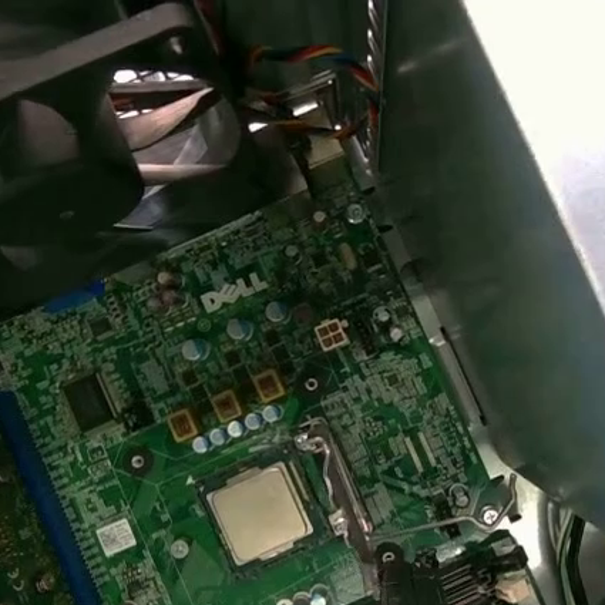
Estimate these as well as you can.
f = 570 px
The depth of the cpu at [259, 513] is 217 millimetres.
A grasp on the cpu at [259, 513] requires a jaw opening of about 33 millimetres.
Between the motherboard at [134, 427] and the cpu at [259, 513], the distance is 59 millimetres.
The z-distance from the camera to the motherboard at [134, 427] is 220 millimetres.
